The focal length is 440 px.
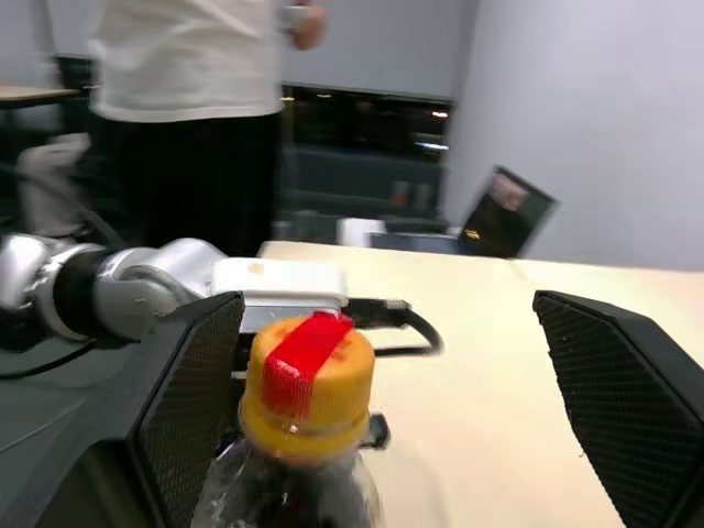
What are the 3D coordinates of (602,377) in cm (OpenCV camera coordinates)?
(4.6, 2.1, 7.7)

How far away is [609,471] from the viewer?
2.99 inches

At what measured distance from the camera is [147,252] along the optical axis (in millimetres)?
271

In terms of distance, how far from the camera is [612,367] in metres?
0.074

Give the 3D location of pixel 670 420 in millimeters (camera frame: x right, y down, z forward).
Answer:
(47, 23, 62)

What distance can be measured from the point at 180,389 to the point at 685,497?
0.079 meters

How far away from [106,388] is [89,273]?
233 millimetres

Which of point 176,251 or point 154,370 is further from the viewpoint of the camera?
point 176,251

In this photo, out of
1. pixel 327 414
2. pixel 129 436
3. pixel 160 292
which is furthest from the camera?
pixel 160 292

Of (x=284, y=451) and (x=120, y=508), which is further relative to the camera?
(x=284, y=451)

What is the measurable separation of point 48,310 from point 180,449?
253mm

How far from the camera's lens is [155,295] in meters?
0.251

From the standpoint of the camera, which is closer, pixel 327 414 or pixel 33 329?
pixel 327 414

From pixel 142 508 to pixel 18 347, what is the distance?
0.282m

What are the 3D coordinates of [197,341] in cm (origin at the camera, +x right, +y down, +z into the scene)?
(-2.6, 1.4, 7.6)

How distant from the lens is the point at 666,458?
0.208 feet

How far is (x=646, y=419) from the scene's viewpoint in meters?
0.067

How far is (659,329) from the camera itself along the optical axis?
7.4cm

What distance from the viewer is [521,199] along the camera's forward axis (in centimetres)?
89.6

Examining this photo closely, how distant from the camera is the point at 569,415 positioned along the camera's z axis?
0.090 metres

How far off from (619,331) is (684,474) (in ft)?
0.074

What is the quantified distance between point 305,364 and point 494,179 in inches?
37.59

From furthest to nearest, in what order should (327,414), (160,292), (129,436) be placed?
(160,292) → (327,414) → (129,436)
